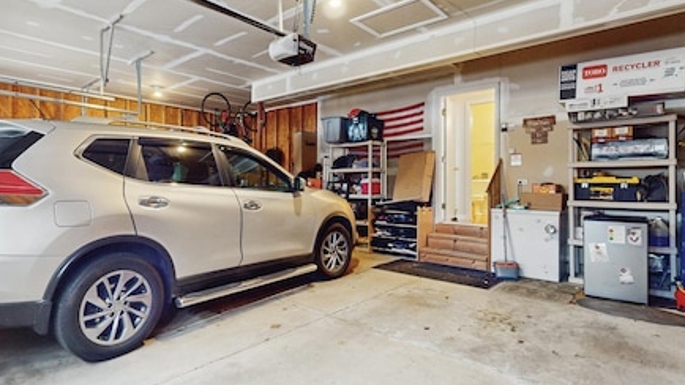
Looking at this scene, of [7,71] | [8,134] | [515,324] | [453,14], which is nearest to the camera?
[8,134]

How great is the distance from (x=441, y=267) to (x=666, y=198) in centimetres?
228

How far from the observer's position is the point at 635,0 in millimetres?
3535

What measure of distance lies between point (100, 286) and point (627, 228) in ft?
14.6

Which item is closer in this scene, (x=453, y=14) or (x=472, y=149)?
(x=453, y=14)

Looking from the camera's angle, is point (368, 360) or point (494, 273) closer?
point (368, 360)

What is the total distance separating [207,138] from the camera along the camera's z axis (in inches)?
117

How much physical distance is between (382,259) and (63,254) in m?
4.21

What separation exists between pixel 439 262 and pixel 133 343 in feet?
13.1

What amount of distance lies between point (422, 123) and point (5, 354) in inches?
219

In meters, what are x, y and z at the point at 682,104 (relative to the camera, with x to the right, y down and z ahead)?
(3.30, -0.88, 4.33)

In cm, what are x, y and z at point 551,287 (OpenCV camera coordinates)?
(212, 99, 439)

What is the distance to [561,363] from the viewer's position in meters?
2.57

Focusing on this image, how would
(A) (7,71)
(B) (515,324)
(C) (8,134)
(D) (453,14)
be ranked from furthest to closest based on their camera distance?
(A) (7,71)
(D) (453,14)
(B) (515,324)
(C) (8,134)

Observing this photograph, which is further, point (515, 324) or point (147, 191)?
point (515, 324)

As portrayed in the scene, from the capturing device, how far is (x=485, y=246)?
513 cm

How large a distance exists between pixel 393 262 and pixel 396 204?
99cm

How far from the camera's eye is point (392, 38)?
15.3ft

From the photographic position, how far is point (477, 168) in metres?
6.64

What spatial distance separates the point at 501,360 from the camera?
8.37ft

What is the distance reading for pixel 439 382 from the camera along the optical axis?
2222 millimetres

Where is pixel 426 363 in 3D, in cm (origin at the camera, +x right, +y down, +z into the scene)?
(48, 103, 243)

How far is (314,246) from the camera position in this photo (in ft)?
12.8
